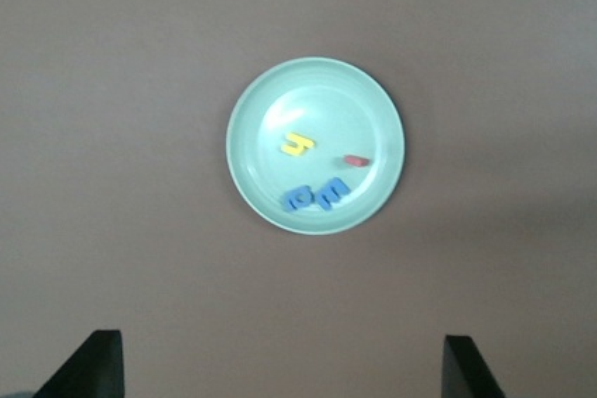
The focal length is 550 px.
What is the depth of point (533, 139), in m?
0.629
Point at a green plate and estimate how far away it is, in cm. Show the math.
Location: (322, 100)
Edge pixels: (226, 146), (403, 146)
Size in pixels = 403 - 226 = 177 px
Real size: about 20.0 cm
Distance = focal length * real size / size in pixels = 550 * 20.0 / 177 = 62.1 cm
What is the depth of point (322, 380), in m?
0.663
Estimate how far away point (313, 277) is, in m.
0.653
